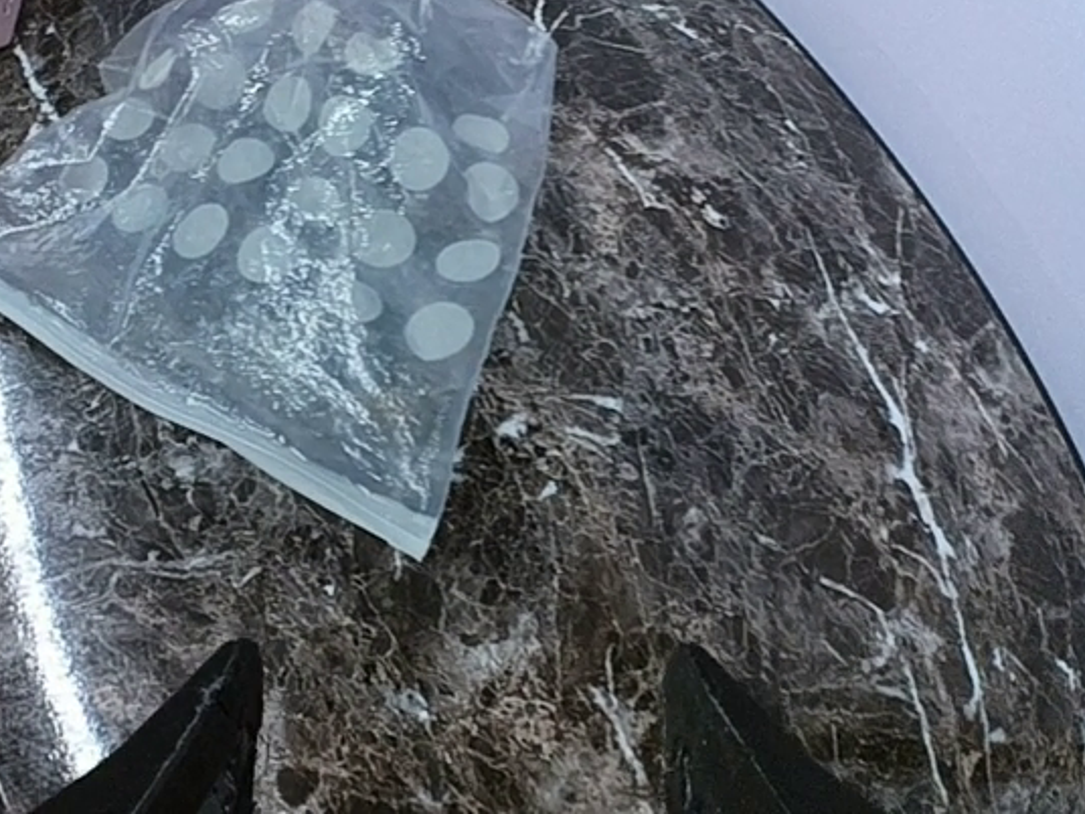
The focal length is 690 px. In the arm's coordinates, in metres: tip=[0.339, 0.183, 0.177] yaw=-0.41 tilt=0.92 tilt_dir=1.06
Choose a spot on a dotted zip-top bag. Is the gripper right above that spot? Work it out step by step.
Dotted zip-top bag: at (266, 237)
Spot straight below the gripper: (407, 665)
Error right in the image: about -0.070 m
Error up in the image: about 0.178 m
Image right, in the arm's axes = (cos(yaw), sin(yaw)) = (cos(-0.41), sin(-0.41)) = (0.917, -0.399)
Image up, in the arm's axes = (-sin(yaw), cos(yaw)) = (0.399, 0.917)
Move = error right * image right + error up * image up = -0.070 * (0.917, -0.399) + 0.178 * (0.399, 0.917) = (0.007, 0.191) m
Target = tip + move = (0.339, 0.183) + (0.007, 0.191) = (0.346, 0.374) m
Length of the move = sqrt(0.007^2 + 0.191^2) = 0.191 m
Lined up (within 0.02 m)? 0.191 >= 0.02, so no
